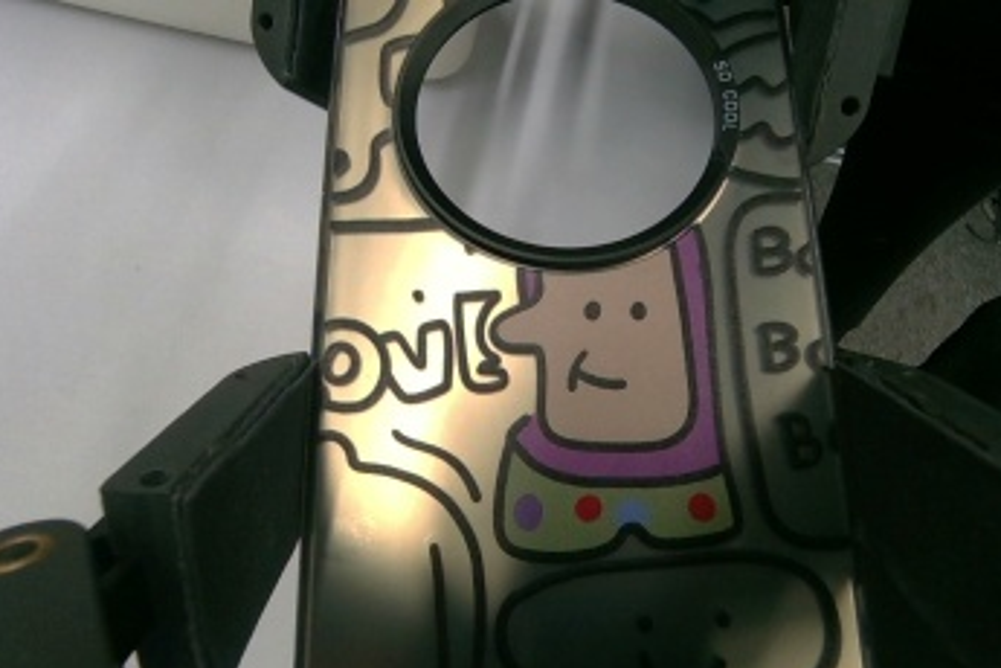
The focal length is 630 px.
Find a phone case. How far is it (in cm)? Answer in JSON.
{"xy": [575, 527], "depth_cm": 8.1}
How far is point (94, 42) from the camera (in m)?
0.252
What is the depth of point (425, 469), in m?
0.083
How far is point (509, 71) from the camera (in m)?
0.098
